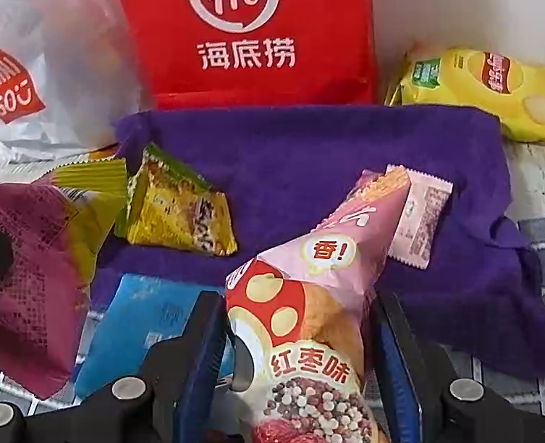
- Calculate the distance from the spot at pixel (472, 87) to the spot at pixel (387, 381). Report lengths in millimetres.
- Approx. 373 millimetres
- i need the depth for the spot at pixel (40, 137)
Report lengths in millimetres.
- Approx. 464 millimetres
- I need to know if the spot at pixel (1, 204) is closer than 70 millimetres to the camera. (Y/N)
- N
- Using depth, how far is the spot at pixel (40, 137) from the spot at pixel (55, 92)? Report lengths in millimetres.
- Approx. 82 millimetres
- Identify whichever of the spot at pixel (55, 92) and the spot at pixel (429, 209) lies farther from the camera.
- The spot at pixel (55, 92)
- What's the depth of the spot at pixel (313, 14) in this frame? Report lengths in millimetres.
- Approx. 344 millimetres
